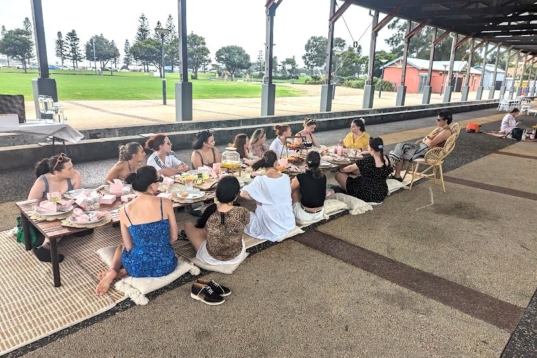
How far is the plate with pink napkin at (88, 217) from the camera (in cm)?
328.1
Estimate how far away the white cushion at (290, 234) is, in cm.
458.2
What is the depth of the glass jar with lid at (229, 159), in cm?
500.0
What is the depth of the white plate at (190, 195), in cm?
401.2
